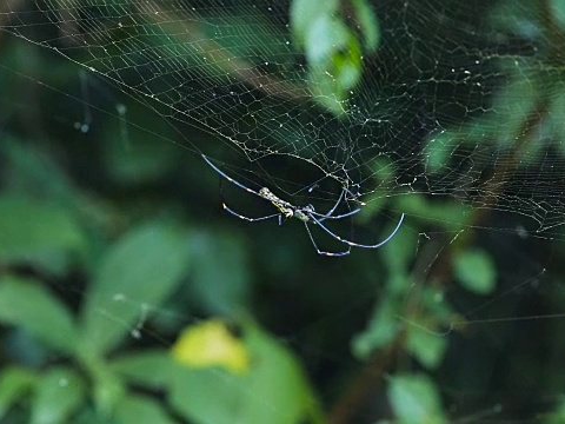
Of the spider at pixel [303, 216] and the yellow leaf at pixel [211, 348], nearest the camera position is the spider.
